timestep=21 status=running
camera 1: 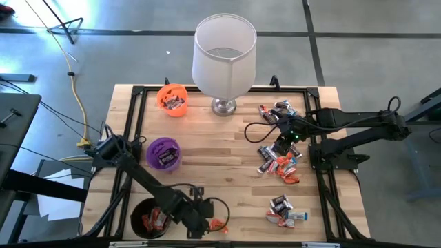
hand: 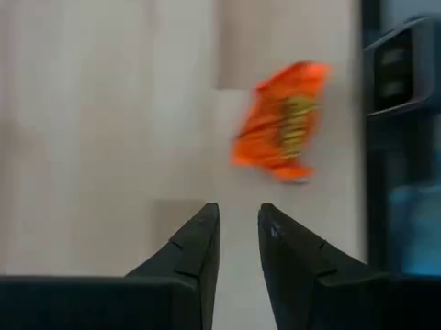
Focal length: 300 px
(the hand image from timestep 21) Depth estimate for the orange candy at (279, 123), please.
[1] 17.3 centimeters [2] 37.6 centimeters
1
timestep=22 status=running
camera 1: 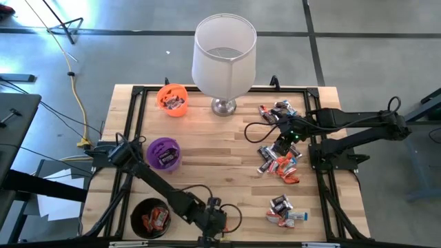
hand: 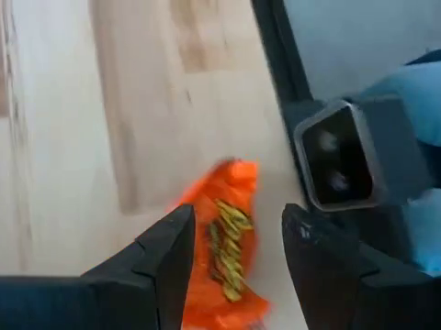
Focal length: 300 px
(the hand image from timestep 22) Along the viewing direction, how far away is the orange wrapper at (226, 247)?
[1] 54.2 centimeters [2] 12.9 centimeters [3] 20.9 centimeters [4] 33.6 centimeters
2
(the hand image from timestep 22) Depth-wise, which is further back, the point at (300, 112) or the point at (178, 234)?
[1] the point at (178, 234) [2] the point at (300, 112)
2
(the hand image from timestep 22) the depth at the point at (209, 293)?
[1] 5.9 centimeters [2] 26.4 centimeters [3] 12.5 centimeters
3
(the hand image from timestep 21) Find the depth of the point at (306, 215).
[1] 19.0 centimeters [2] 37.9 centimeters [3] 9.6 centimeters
1
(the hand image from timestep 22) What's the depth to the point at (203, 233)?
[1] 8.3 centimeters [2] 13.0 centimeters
2
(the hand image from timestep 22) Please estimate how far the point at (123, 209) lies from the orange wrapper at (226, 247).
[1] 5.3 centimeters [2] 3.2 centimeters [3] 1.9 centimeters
1
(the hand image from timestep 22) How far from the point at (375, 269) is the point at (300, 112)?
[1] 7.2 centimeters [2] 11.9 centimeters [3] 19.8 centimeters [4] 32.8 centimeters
2
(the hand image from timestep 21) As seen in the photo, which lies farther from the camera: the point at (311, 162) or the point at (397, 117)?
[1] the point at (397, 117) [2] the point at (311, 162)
2
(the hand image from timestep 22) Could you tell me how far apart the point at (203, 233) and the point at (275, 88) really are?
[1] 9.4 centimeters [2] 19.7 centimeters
1
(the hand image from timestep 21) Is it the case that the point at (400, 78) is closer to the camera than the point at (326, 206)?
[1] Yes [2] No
1
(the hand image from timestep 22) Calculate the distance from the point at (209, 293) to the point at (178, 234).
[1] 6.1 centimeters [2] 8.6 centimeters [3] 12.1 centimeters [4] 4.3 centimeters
1
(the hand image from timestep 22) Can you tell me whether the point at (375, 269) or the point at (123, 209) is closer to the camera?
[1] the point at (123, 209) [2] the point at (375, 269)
2
